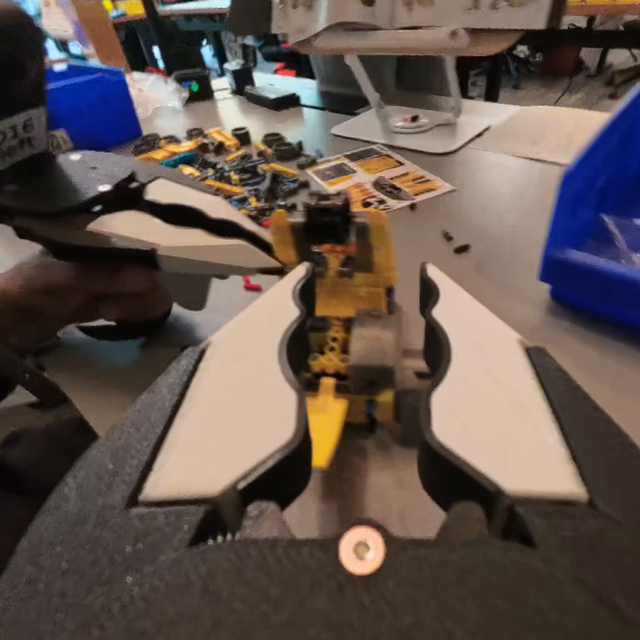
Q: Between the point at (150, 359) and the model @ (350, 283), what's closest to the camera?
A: The model @ (350, 283)
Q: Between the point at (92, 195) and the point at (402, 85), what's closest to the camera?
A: The point at (92, 195)
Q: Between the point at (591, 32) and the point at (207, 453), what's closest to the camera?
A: The point at (207, 453)
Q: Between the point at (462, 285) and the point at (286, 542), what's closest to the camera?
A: The point at (286, 542)
